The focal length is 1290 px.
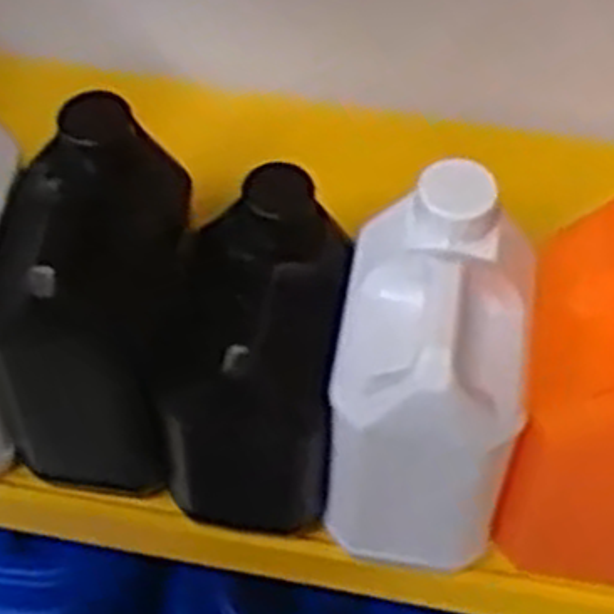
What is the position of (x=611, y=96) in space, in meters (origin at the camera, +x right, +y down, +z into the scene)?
(0.253, -0.175, 1.072)

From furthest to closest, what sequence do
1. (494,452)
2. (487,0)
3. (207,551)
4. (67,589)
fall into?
1. (67,589)
2. (487,0)
3. (207,551)
4. (494,452)

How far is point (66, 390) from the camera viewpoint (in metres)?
0.74

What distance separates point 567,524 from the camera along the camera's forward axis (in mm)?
770

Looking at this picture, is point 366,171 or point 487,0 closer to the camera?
point 487,0

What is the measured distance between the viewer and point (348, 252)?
2.463 ft

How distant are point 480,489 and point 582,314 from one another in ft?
0.38

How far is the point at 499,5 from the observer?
39.04 inches

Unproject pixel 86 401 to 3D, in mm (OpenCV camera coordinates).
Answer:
(-128, 55, 750)

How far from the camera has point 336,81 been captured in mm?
1061

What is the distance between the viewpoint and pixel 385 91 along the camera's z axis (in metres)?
1.07

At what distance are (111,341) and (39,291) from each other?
0.174ft

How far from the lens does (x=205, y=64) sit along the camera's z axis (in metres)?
1.06

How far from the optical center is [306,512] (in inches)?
31.57

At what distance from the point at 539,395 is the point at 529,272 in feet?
0.23

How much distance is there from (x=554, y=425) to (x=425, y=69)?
448mm

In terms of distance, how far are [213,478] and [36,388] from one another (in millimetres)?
120

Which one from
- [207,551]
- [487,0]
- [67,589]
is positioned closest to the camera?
[207,551]

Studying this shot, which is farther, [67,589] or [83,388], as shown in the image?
[67,589]

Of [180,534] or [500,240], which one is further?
[180,534]

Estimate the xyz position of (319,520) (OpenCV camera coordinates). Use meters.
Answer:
(0.008, 0.134, 0.814)

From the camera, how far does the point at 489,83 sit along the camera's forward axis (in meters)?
1.06

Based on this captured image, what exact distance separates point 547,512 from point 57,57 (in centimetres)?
57.5
